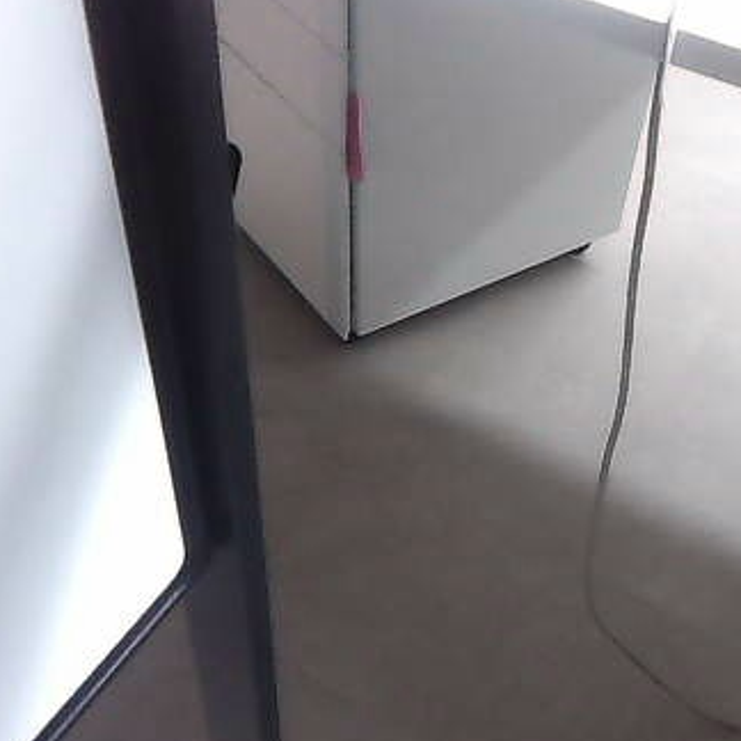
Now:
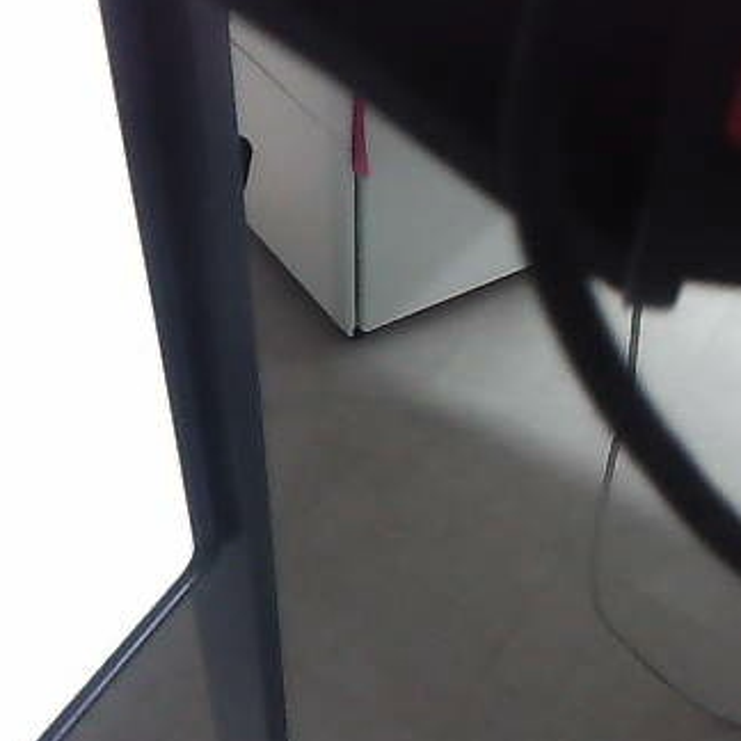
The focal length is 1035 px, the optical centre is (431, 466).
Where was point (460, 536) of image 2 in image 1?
[456, 539]
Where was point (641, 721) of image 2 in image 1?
[637, 724]
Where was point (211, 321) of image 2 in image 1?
[200, 323]
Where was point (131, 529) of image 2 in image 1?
[121, 532]
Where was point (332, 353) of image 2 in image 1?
[327, 357]
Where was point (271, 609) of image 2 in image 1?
[263, 612]
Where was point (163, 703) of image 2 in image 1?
[158, 707]
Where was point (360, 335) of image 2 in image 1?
[355, 338]
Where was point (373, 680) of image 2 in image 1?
[369, 683]
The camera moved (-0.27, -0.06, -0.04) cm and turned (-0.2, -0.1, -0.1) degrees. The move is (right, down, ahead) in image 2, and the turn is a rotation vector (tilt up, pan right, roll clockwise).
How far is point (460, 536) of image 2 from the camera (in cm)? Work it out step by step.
In image 1: (456, 539)
Lens distortion: small
With the camera's turn undone = (456, 539) rotated by (0.2, 0.1, 0.1) degrees = (458, 535)
Shift in x = 458 − 460 = -2 px, too small to triangulate
Estimated depth ≈ 124.1 cm
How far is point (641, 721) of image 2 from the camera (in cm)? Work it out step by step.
In image 1: (637, 724)
Lens distortion: small
With the camera's turn undone = (637, 724) rotated by (0.2, 0.1, 0.1) degrees = (638, 721)
Shift in x = 638 − 641 = -3 px, too small to triangulate
Estimated depth ≈ 109.5 cm
